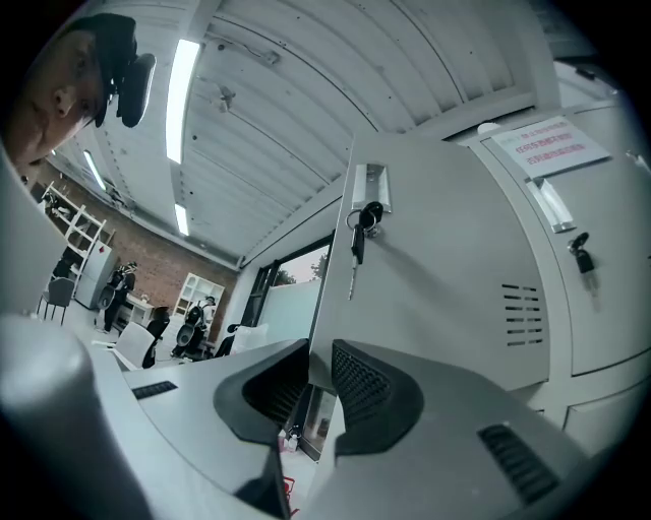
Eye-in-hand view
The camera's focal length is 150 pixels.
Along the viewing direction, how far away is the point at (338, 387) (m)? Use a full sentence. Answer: The point at (338, 387) appears at a camera distance of 0.09 m.
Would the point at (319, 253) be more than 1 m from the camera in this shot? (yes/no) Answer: Yes.
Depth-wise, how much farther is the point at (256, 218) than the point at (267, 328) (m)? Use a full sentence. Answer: The front-to-back separation from the point at (267, 328) back to the point at (256, 218) is 1.14 m.
